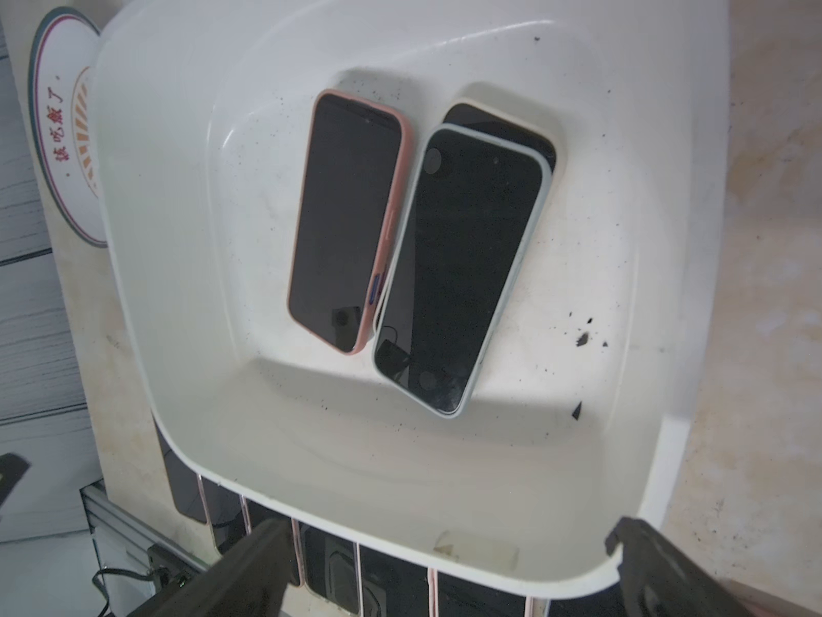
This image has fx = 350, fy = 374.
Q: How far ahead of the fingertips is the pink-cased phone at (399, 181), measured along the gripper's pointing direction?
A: That'd be 15 cm.
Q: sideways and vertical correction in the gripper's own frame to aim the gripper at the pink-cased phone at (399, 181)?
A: The gripper should go 3 cm left and 7 cm up.
